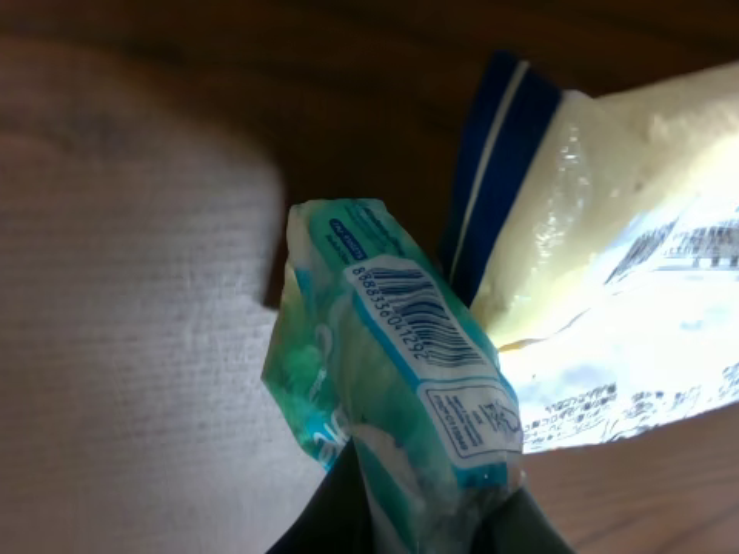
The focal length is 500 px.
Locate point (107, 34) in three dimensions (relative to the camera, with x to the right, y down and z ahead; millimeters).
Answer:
(-51, -47, 102)

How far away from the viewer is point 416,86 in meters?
0.118

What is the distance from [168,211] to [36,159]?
1.05 inches

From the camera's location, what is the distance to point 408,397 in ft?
0.232

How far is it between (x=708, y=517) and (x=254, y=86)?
11.93 inches

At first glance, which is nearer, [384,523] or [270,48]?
[384,523]

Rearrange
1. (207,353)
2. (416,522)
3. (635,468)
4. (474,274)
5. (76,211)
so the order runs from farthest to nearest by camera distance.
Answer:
(635,468)
(207,353)
(76,211)
(474,274)
(416,522)

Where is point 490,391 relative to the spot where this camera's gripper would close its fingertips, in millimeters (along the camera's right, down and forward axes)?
(10, -17, -23)

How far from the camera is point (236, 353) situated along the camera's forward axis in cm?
14.1

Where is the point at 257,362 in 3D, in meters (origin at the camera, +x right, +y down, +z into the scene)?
(-0.031, 0.024, 0.144)

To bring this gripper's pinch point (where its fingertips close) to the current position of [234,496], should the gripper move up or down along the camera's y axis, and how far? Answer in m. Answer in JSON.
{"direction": "down", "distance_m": 0.038}

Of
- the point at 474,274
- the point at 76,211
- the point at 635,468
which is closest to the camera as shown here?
the point at 474,274

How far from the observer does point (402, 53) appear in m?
0.114

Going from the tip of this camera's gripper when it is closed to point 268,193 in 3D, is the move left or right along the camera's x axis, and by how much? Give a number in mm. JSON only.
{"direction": "left", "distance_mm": 31}

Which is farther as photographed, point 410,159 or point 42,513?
point 42,513

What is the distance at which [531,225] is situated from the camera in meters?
0.087

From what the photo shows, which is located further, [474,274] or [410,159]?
[410,159]

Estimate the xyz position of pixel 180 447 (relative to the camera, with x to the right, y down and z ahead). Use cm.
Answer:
(-5.5, 5.0, 15.2)

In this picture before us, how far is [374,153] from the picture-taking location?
12.4 centimetres

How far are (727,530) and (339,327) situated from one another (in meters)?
0.303

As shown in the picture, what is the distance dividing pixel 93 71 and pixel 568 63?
0.355 ft

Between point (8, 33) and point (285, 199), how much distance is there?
0.060m

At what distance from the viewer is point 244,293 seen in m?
0.133

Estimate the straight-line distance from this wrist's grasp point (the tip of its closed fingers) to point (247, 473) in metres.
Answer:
0.087

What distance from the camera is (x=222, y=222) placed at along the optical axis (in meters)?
0.123

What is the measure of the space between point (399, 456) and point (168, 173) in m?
0.082

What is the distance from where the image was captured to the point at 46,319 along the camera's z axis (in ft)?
0.412
